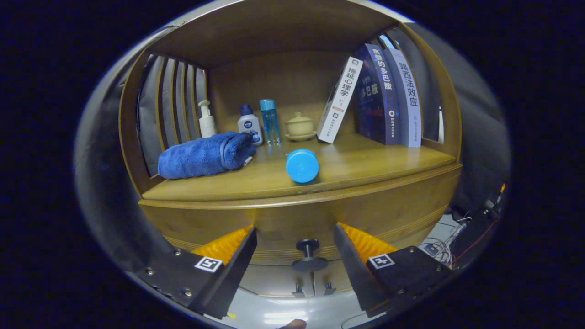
1. is the books left or right of the pump bottle seen at (x=207, y=119) in this picture?
Right.
2. Quick check: is the blue jar more than 0.7 inches wide? Return a boolean.
True
3. which direction in depth does the books travel to get to the pump bottle seen at (x=207, y=119): farther from the camera or closer to it?
Farther.
4. With the books as the goal, is the required motion of the rolled blue towel seen at (x=205, y=155) to the left or to the right in the image?
Right.
